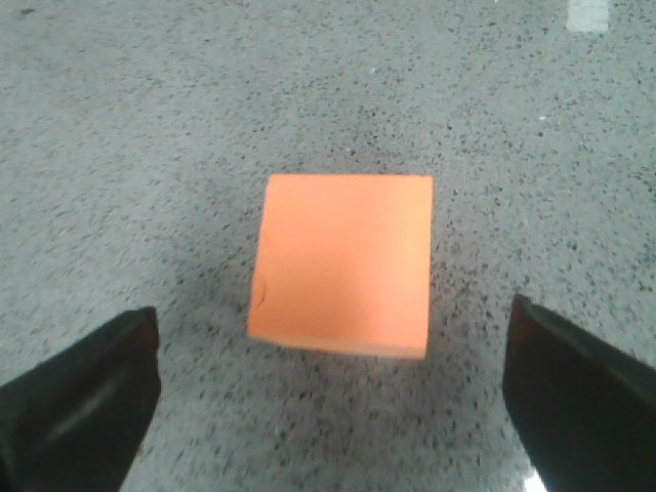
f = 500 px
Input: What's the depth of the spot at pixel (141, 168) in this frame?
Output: 10.7 inches
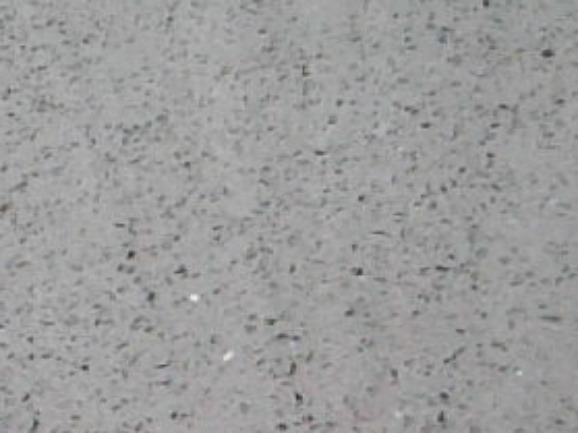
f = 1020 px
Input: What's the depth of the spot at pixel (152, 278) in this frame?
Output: 10.4 inches
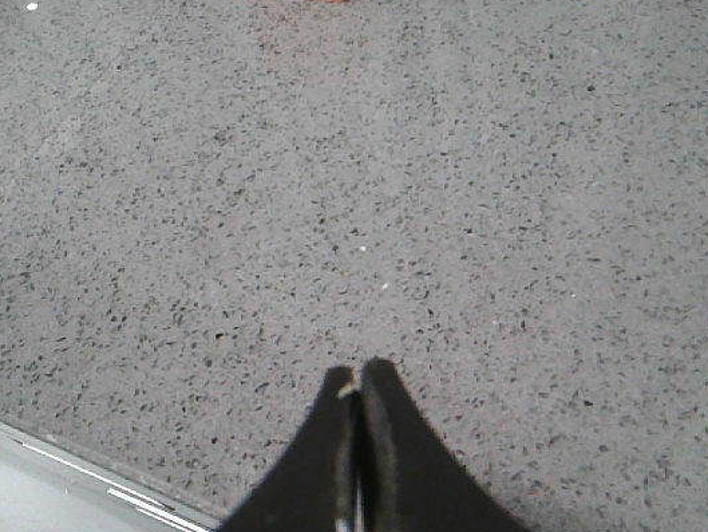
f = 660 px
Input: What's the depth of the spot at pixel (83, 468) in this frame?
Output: 9.2 inches
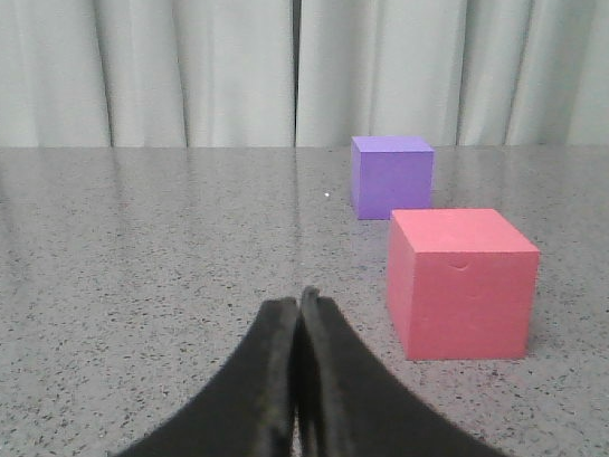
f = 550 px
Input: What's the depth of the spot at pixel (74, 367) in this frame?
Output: 10.9 inches
